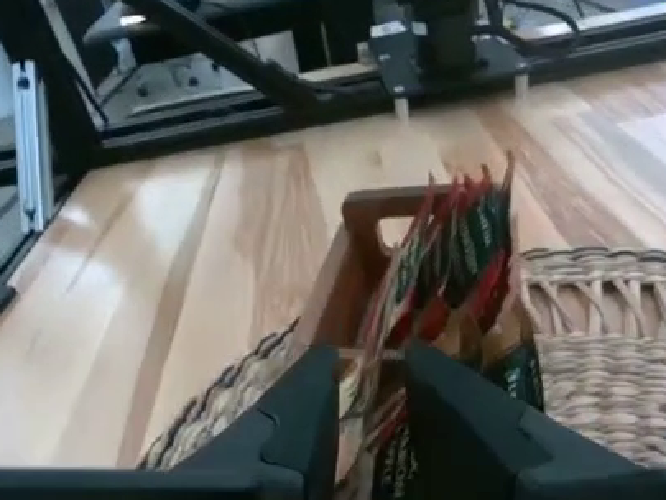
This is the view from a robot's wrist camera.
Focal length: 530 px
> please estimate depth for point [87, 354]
287 mm.
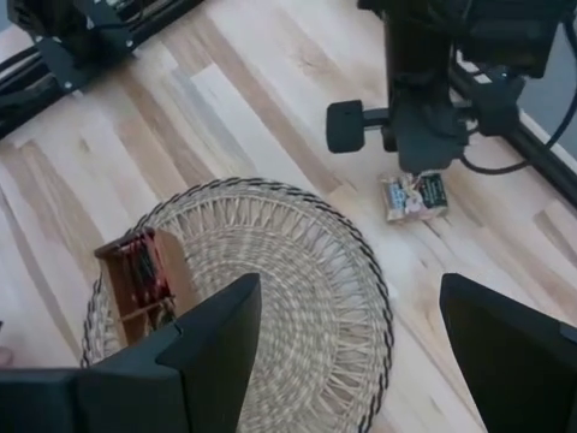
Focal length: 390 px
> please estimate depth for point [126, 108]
582 mm.
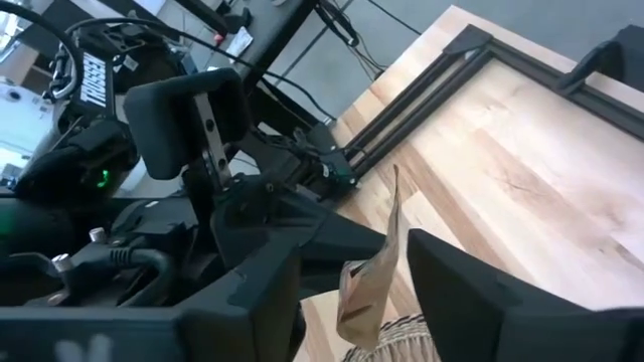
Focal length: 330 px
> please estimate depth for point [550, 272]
369 mm.
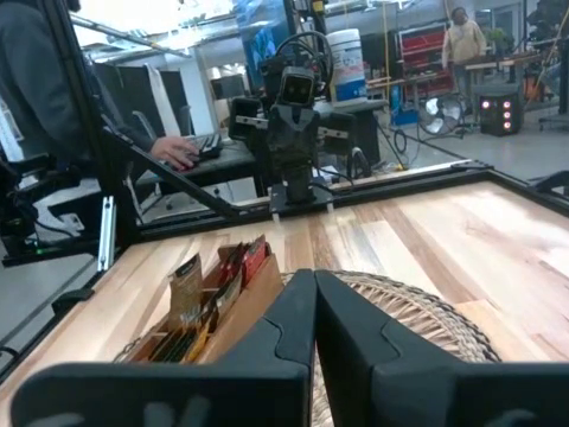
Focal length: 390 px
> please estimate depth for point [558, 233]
504 mm.
